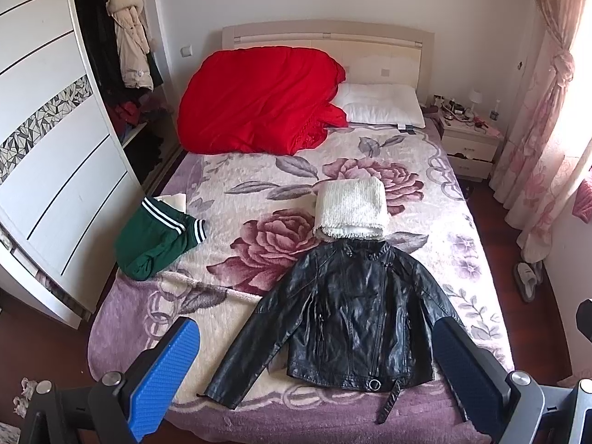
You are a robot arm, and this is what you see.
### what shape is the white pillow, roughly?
roughly rectangular

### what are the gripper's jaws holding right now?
they aren't holding anything.

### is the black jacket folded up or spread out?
it's spread out flat on the bed.

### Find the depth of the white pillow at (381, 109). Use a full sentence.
The distance between the camera and the white pillow at (381, 109) comes out to 1.54 meters.

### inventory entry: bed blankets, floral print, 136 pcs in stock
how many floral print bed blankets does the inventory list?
136 pcs

